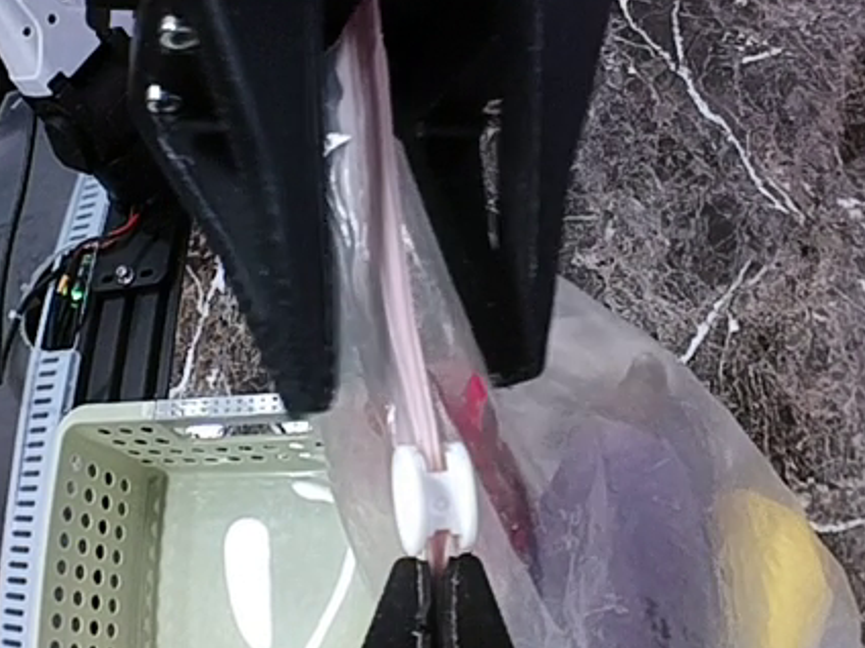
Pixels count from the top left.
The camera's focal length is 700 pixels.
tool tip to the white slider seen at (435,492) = 17 mm
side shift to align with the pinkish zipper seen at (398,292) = 6 mm left
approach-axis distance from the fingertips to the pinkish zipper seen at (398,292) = 27 mm
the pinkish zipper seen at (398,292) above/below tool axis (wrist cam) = 35 mm up
